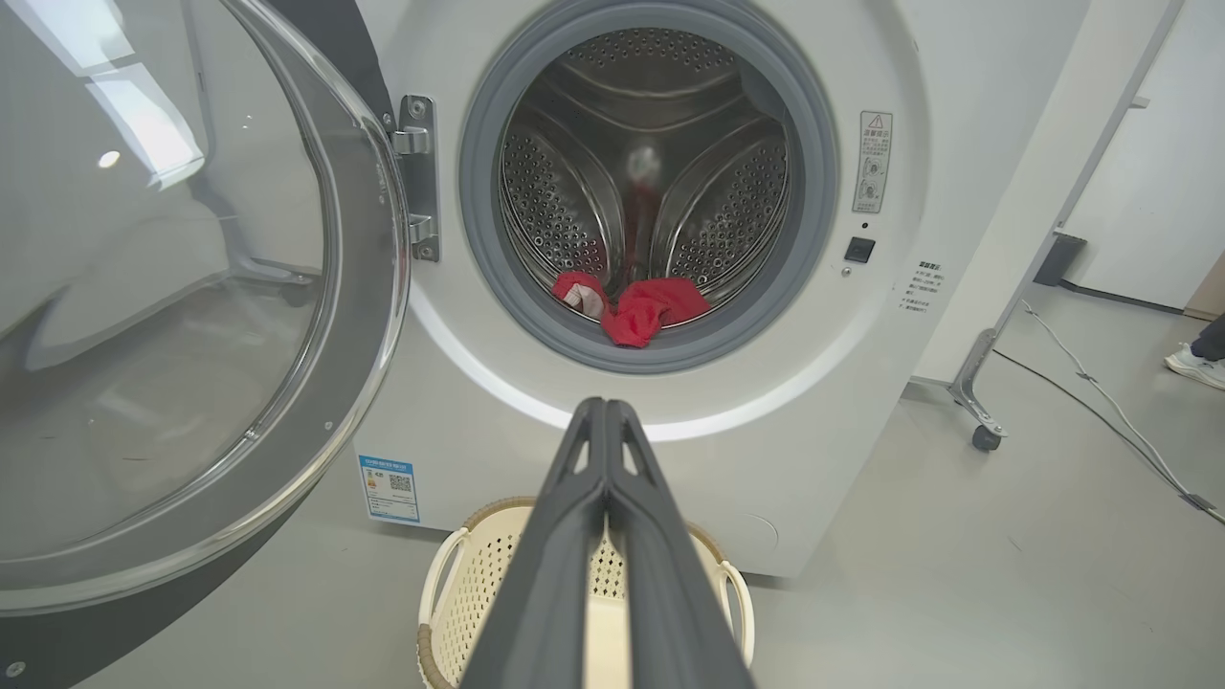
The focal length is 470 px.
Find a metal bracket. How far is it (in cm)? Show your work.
Location: (414, 135)
Edge pixels: (412, 95), (418, 258)
Size in the image = √((418 − 412)² + (258 − 95)²) = 163 px
Physical size ≈ 13.8 cm
Depth = focal length × physical size ÷ size in the image = 470 × 13.8 ÷ 163 = 39.8 cm
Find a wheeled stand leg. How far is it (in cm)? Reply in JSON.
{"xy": [989, 433], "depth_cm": 104.0}
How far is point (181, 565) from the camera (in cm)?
18.6
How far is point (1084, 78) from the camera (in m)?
0.793
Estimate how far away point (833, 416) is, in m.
0.488
